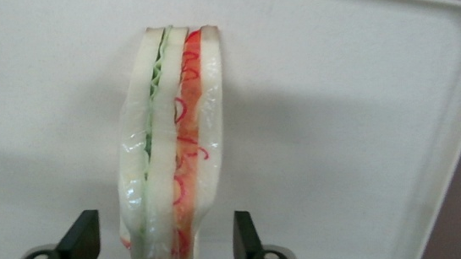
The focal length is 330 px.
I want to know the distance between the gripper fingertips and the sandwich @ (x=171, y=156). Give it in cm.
3.9 centimeters
